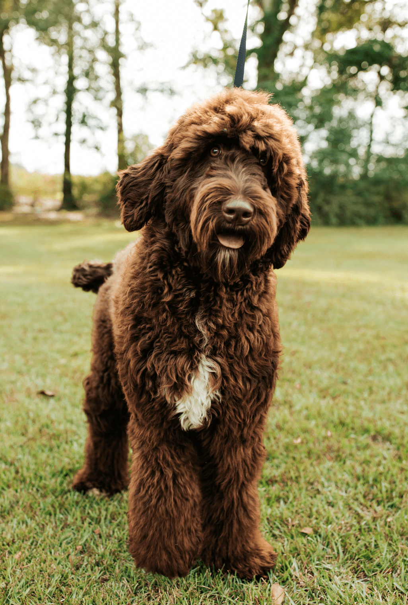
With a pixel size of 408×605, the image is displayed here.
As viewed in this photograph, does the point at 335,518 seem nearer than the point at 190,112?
No

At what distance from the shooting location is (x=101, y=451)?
10.3ft

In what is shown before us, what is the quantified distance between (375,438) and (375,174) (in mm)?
30373

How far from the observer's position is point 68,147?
29.2 m

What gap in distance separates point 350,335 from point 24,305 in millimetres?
5752

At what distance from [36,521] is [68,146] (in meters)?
29.9

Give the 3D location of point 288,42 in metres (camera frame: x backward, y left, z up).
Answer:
(-24.14, -4.59, 14.17)

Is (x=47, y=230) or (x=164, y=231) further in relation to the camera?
(x=47, y=230)

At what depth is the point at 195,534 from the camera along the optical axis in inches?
97.2

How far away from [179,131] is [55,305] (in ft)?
22.1

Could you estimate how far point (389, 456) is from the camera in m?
3.49

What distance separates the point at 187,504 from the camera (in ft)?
7.82

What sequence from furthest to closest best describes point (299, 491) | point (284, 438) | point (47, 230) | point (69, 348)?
point (47, 230) → point (69, 348) → point (284, 438) → point (299, 491)

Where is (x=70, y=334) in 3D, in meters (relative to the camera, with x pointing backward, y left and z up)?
(-6.52, 1.97, -0.48)

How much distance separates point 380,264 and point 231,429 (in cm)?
1372

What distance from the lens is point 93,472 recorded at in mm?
3145

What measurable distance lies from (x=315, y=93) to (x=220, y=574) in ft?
90.3

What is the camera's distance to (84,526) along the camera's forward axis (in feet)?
9.14

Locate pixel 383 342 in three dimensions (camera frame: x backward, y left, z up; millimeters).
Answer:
(-6250, -2533, -559)

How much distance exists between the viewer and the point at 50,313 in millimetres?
7672

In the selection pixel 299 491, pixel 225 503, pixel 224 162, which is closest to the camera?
pixel 224 162

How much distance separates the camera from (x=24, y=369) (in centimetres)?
521

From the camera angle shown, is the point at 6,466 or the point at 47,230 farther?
the point at 47,230
